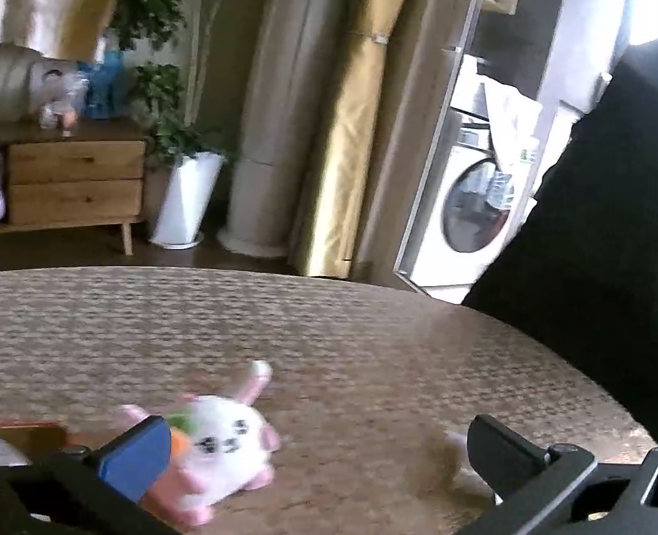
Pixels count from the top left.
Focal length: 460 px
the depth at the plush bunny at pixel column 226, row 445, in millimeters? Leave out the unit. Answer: 314
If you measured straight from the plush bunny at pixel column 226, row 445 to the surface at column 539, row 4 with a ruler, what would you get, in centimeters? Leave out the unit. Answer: 251.9
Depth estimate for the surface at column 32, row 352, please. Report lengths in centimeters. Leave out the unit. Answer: 43.8
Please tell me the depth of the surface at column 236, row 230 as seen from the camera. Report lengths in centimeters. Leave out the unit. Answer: 191.7
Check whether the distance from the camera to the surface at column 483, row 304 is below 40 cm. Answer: No.
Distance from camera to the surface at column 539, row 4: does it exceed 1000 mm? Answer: Yes.
